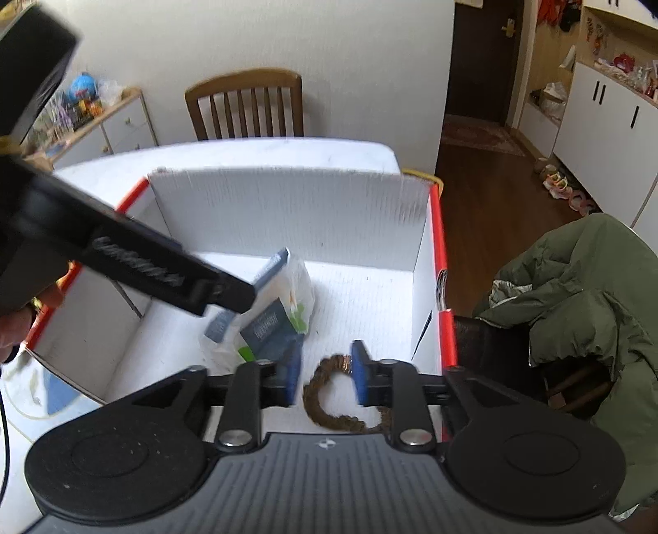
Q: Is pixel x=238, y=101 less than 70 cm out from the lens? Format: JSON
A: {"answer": false}
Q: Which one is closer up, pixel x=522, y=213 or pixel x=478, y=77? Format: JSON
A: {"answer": "pixel x=522, y=213"}
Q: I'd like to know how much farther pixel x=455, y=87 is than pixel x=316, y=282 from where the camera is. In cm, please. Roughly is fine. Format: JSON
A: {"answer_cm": 187}
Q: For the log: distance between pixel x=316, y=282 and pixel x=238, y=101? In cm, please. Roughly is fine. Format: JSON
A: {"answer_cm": 102}
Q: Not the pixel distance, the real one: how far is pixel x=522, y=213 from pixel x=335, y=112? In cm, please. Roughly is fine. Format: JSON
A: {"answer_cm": 125}
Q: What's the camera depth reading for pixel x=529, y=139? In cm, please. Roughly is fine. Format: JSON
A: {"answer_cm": 207}
